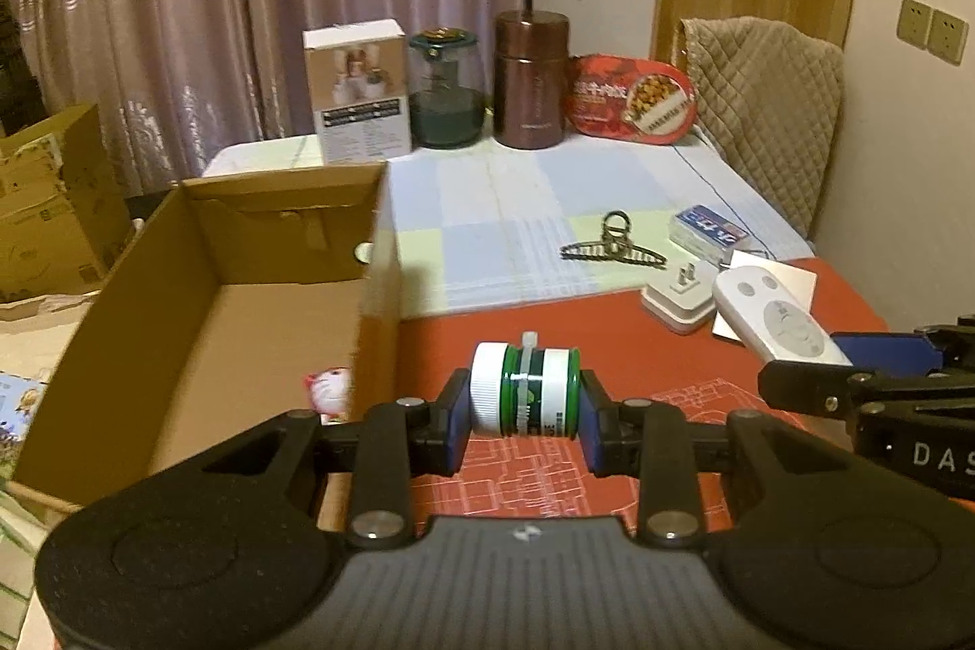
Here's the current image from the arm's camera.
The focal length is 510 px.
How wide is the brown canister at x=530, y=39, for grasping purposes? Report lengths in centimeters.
10.5 cm
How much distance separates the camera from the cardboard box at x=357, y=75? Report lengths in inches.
24.1 in
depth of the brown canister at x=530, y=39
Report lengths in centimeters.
65.0 cm
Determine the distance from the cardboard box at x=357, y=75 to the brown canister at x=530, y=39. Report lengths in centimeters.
23.9 cm
